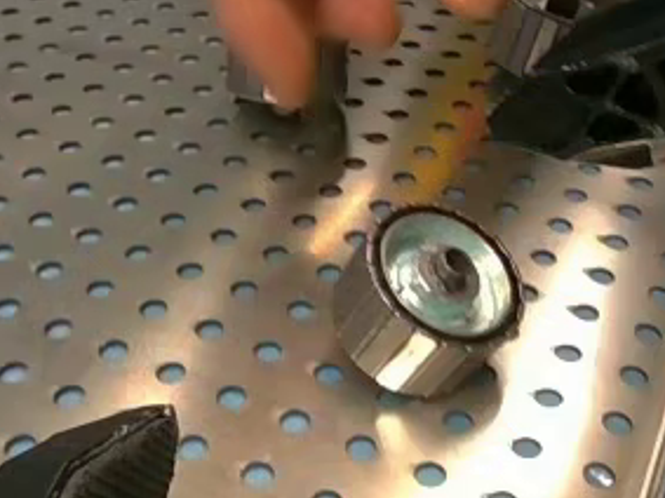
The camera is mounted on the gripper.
i need the depth for the metal roller seen at (428, 292)
1. 121.3 cm 2. 64.4 cm 3. 18.2 cm 4. 34.2 cm

3

How wide is the metal roller seen at (428, 292) from the gripper's point of view?
1. 7.6 cm 2. 3.8 cm

2

